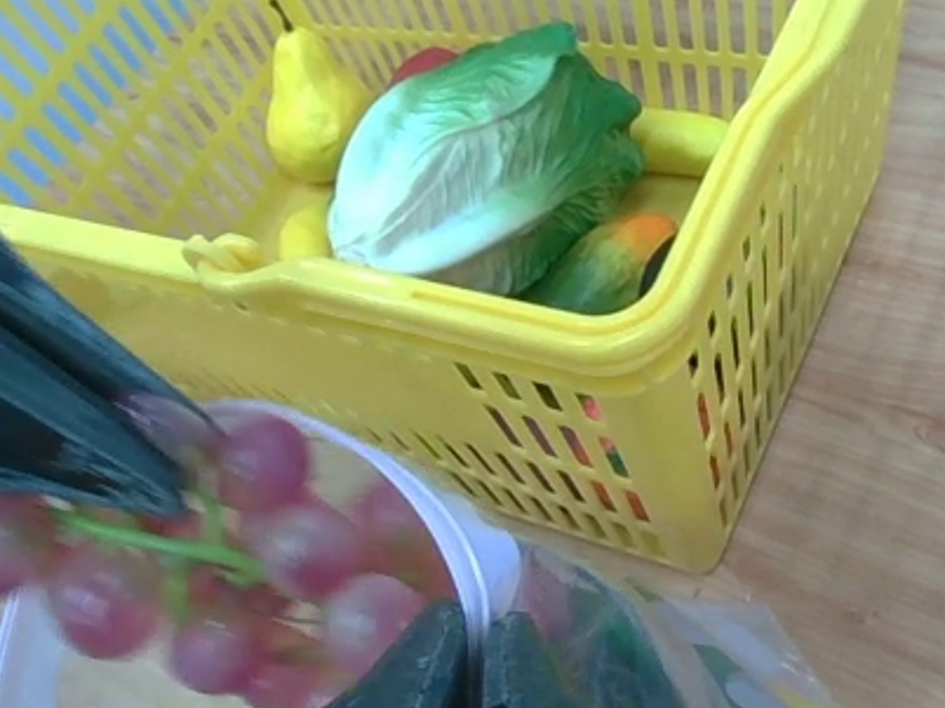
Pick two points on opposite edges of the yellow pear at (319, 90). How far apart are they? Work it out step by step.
Physical size: about 8.6 cm
Edge pixels: (316, 182), (322, 37)
Size in the image = sqrt((322 - 316)^2 + (182 - 37)^2) = 145 px
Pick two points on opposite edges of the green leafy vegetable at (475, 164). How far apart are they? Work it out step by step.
Physical size: about 11.0 cm
Edge pixels: (404, 83), (558, 258)
Size in the image = sqrt((558 - 404)^2 + (258 - 83)^2) = 233 px
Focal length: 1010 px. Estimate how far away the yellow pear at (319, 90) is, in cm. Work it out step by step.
Distance = focal length * physical size / size in the image = 1010 * 8.6 / 145 = 59.9 cm
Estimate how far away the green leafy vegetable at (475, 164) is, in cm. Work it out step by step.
Distance = focal length * physical size / size in the image = 1010 * 11.0 / 233 = 47.7 cm
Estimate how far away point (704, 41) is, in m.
0.52
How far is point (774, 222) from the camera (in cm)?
34.6
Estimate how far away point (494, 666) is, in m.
0.12
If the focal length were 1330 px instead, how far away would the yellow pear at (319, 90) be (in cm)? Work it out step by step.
Distance = focal length * physical size / size in the image = 1330 * 8.6 / 145 = 78.9 cm
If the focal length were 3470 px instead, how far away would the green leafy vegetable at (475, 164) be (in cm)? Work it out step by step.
Distance = focal length * physical size / size in the image = 3470 * 11.0 / 233 = 163.8 cm
